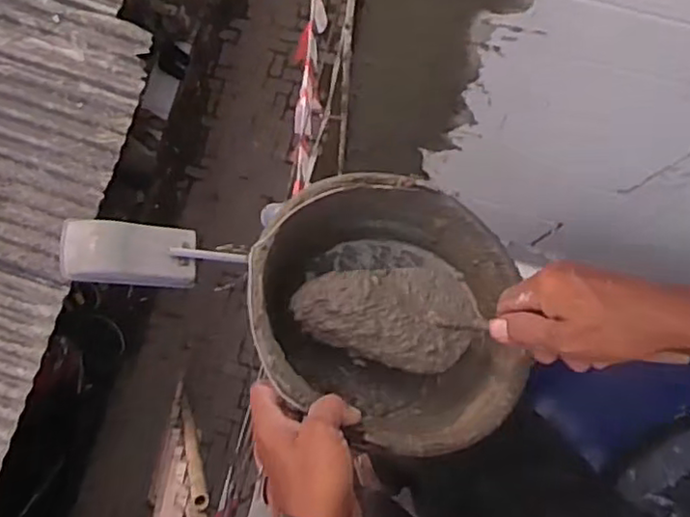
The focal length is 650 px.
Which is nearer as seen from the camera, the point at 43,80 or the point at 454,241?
the point at 454,241

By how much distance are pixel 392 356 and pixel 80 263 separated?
41.29 inches

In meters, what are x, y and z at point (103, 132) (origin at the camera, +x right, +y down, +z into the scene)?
(-0.870, -0.455, 2.309)

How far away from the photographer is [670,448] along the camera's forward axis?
2.499 feet

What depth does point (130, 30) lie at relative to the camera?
2332 mm

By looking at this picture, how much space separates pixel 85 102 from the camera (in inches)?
91.37

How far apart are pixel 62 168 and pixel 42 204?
0.480ft

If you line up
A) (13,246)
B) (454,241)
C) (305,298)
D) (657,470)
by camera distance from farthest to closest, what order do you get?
(13,246)
(657,470)
(454,241)
(305,298)

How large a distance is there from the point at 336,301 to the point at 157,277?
1038 mm

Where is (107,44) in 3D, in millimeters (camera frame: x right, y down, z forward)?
(-882, -795, 2380)

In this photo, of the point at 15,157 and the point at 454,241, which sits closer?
the point at 454,241

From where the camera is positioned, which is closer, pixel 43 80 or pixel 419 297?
pixel 419 297

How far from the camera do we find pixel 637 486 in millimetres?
749

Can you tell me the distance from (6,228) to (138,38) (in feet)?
2.729

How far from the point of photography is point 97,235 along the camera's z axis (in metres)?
1.395

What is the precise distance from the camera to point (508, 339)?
0.520 metres

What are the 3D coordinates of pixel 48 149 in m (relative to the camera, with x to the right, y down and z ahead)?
(-1.069, -0.392, 2.297)

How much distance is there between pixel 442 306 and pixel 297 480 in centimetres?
21.1

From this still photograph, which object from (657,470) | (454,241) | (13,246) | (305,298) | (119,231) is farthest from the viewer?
(13,246)

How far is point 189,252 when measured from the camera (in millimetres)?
1518

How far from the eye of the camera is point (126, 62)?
239.7cm

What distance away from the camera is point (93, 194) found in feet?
7.549

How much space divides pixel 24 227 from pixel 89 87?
0.566 meters
